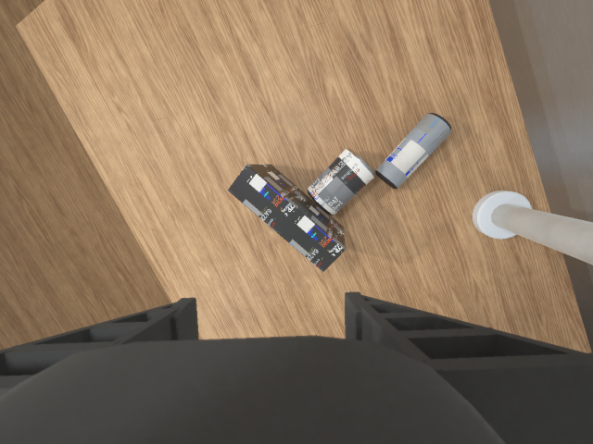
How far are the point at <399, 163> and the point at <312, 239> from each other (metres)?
about 0.21 metres
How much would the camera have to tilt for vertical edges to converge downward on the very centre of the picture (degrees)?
about 16 degrees
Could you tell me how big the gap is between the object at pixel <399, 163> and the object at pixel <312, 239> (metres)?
about 0.12 metres
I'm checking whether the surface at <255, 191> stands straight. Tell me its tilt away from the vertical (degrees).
about 90 degrees
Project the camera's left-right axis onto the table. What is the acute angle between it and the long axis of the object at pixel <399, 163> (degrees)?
about 51 degrees
